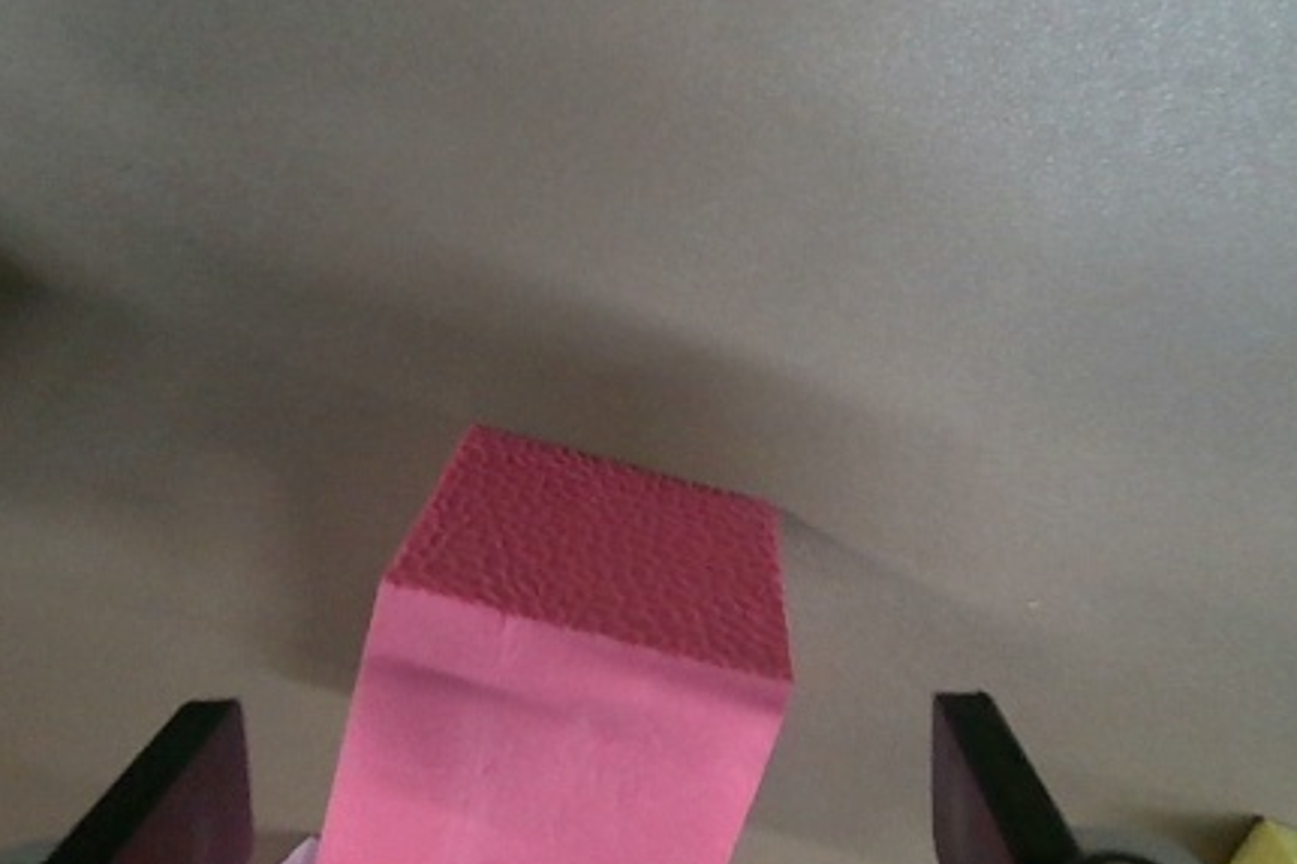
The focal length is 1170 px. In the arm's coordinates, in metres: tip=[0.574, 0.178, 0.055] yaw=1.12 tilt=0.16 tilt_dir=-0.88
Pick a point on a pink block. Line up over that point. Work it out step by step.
Pink block: pixel (573, 690)
Where the gripper would land: (592, 711)
Offset right in the image ≈ -0.002 m
Offset up in the image ≈ 0.005 m
Image right, in the arm's axes = (cos(yaw), sin(yaw)) = (cos(1.12), sin(1.12)) = (0.436, 0.900)
Image up, in the arm's axes = (-sin(yaw), cos(yaw)) = (-0.900, 0.436)
Move = offset right * image right + offset up * image up = -0.002 * (0.436, 0.900) + 0.005 * (-0.900, 0.436) = (-0.005, 0.000) m
New position = tip + move = (0.574, 0.178) + (-0.005, 0.000) = (0.569, 0.178) m
Length of the move = sqrt((-0.005)^2 + 0.000^2) = 0.005 m
Lined up to begin with (within 0.02 m)? 0.005 < 0.02, so yes
